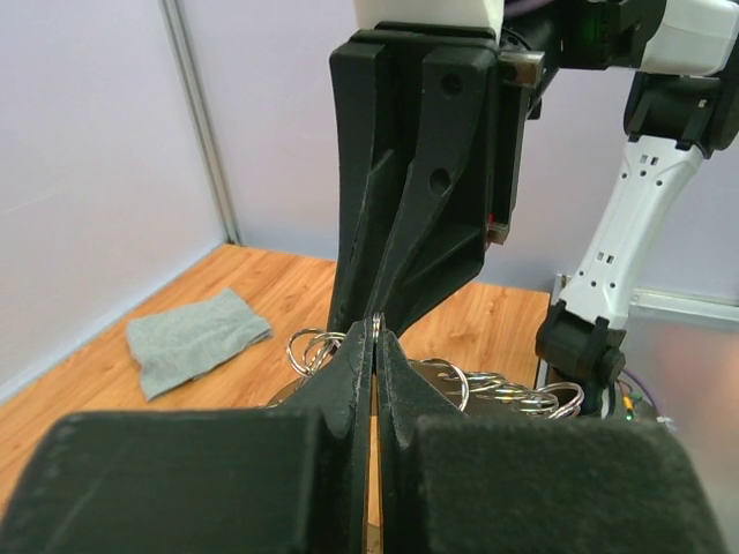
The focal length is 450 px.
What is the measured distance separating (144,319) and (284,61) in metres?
0.516

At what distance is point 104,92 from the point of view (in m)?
0.748

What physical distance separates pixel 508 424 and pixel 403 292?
0.148 m

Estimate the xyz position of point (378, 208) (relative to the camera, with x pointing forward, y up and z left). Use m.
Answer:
(0.184, 0.030, -0.001)

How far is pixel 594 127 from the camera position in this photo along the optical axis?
0.675 meters

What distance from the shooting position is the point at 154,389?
64.1cm

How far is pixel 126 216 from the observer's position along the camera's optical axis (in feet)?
2.700

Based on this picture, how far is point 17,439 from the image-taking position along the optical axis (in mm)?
593

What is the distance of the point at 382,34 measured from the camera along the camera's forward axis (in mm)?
165

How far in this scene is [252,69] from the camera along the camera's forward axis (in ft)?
2.770

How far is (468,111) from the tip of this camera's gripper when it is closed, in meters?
0.082

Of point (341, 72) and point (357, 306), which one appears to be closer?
point (341, 72)

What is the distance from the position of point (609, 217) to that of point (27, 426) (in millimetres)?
783

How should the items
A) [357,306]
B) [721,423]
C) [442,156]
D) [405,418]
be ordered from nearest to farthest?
[405,418]
[442,156]
[357,306]
[721,423]

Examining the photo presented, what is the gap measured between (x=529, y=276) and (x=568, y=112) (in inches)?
11.79

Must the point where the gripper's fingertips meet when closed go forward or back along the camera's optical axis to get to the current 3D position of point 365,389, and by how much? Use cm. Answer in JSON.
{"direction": "back", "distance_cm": 5.7}

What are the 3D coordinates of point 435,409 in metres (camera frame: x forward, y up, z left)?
(0.081, -0.023, -0.011)

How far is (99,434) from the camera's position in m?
0.033

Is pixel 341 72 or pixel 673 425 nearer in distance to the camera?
pixel 341 72

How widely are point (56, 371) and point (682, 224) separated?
3.301 feet

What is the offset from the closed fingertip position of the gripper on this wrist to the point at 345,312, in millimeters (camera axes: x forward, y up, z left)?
(35, 6, 12)

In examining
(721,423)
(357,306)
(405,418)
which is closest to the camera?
(405,418)

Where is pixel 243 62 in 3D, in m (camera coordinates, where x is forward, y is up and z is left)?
(0.844, 0.412, 0.252)

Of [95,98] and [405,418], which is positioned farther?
[95,98]

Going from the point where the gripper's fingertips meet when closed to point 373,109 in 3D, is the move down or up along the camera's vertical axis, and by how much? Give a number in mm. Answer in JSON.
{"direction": "up", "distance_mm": 82}

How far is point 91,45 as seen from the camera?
715 mm
